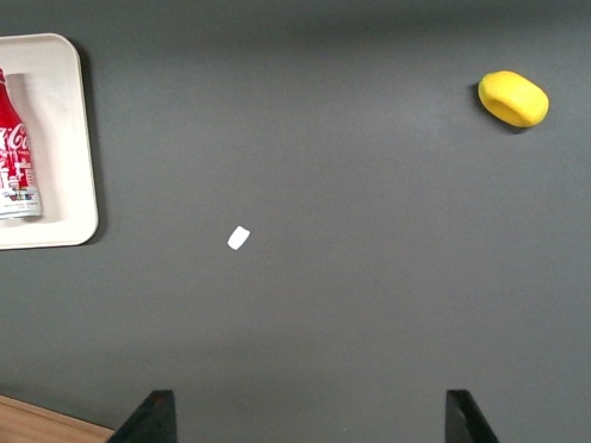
In this picture, how far from the camera is pixel (562, 364)? A rough figure will do.
=> 56 cm.
Compute the depth of pixel (353, 110) in camera coordinates. A rough figure will do.
=> 58 cm.
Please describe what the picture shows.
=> The picture shows a dark grey surface with a red Coca-Cola bottle on a pale tray at the left, a small white piece near the middle, a rounded yellow object at the upper right, and two dark gripper fingers at the bottom edge.
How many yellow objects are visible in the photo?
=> One yellow object
How far back from the lens is pixel (165, 100)? A rough figure will do.
=> 61 cm.
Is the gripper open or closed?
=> The gripper is open
Find the depth of the tray at (67, 157). A rough figure will do.
=> 63 cm.
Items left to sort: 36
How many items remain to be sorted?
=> There are 36 items left to sort.
